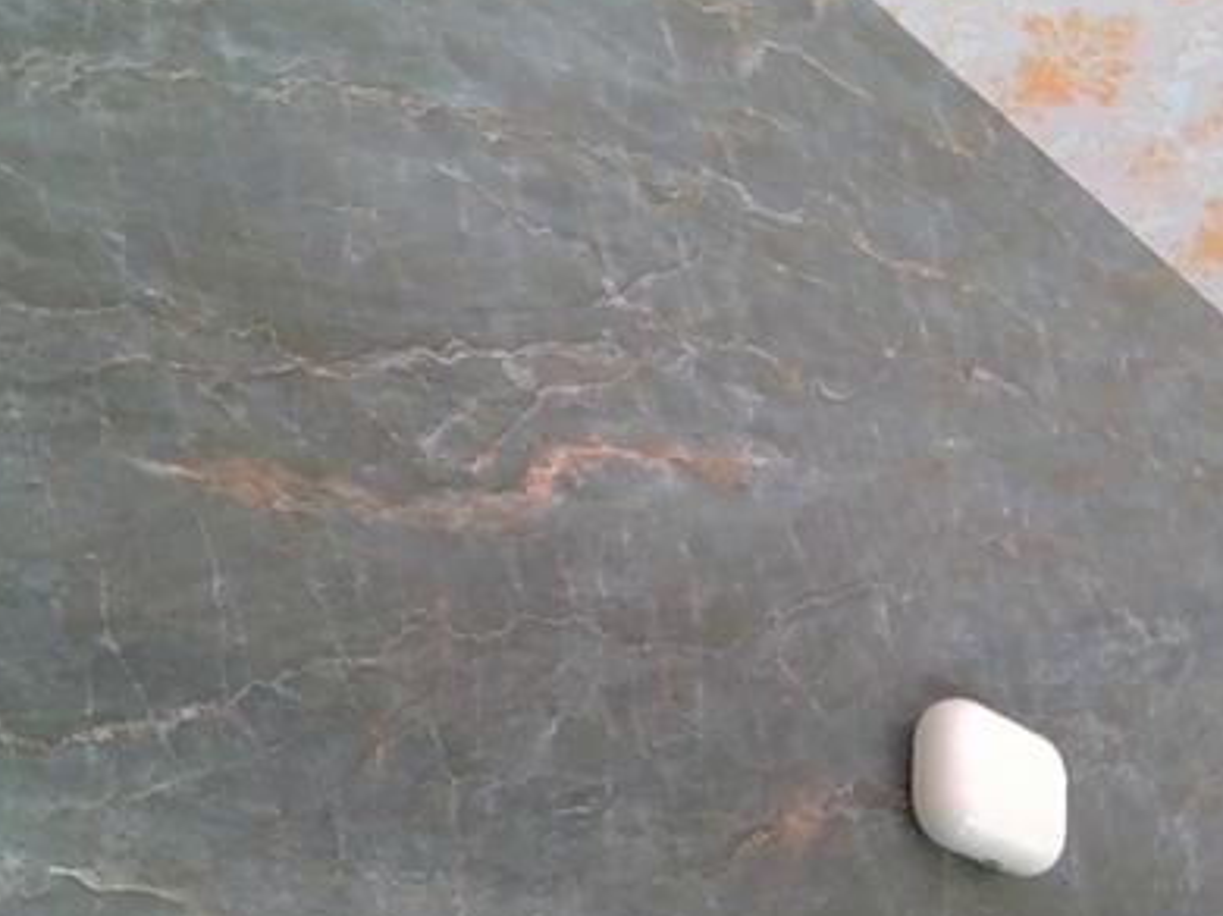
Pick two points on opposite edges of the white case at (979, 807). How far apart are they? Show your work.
True size ≈ 4.4 cm
Edges: (956, 854), (1021, 725)
Size in pixels = √((1021 − 956)² + (854 − 725)²) = 144 px
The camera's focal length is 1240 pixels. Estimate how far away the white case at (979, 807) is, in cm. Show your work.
Depth = focal length × true size ÷ size in pixels = 1240 × 4.4 ÷ 144 = 37.9 cm
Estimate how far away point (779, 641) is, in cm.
34.2
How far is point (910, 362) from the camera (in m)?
0.427
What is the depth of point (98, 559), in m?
0.228
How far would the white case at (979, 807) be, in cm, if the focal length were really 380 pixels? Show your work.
Depth = focal length × true size ÷ size in pixels = 380 × 4.4 ÷ 144 = 11.6 cm
